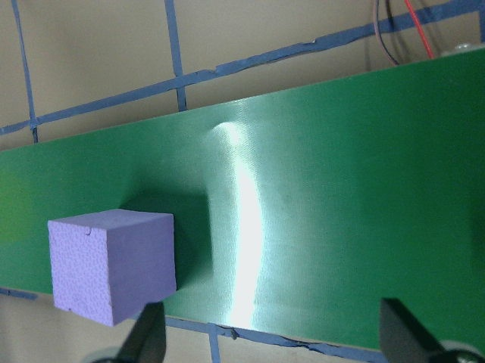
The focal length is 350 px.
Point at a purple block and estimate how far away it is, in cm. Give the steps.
Position in the image: (114, 265)
Edge pixels: (51, 272), (174, 262)
Size in pixels = sqrt((174 - 51)^2 + (272 - 262)^2) = 123 px
Physical size ≈ 8.1 cm
Depth = focal length * physical size / size in pixels = 350 * 8.1 / 123 = 23.0 cm
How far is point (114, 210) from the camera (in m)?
0.277
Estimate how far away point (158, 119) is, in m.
0.249
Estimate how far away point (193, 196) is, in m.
0.244
